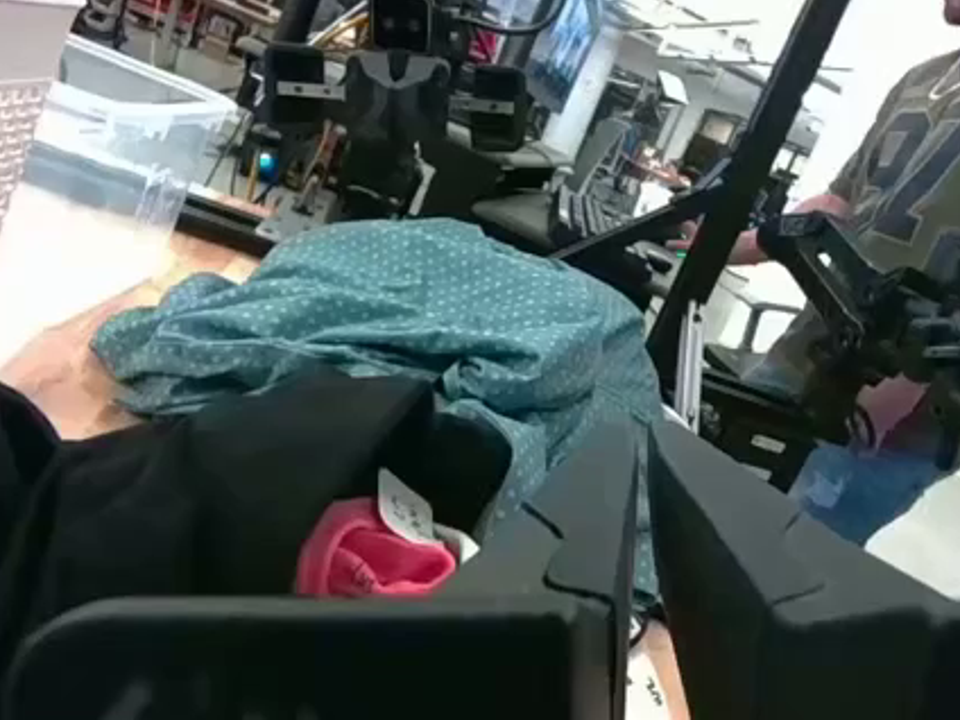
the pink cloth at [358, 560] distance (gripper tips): 211mm
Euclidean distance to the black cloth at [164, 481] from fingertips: 247mm
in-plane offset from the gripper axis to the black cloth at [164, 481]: Left by 171mm, then down by 100mm
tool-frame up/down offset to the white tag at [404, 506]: Down by 119mm
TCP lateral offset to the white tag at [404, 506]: Left by 81mm
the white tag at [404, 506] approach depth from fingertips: 160mm
